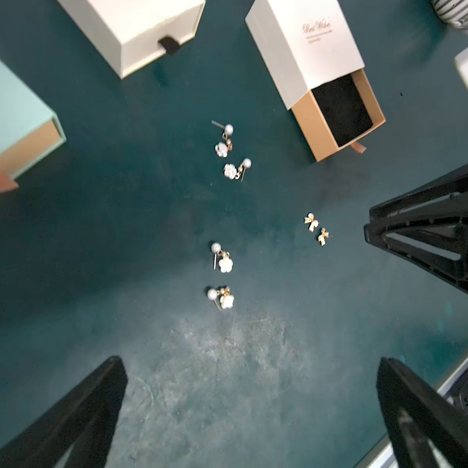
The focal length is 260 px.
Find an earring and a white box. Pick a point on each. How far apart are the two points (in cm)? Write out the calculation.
Earring: pixel (309, 220), depth ≈ 26.0 cm
White box: pixel (301, 34), depth ≈ 23.7 cm
Offset across the image ≈ 15.7 cm
Depth offset = 26.0 - 23.7 = 2.3 cm
Total distance = √(offset across the image² + depth offset²) = √(15.7² + 2.3²) = 15.9 cm
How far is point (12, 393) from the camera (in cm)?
14.9
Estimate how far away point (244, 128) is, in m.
0.24
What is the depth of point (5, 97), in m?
0.13
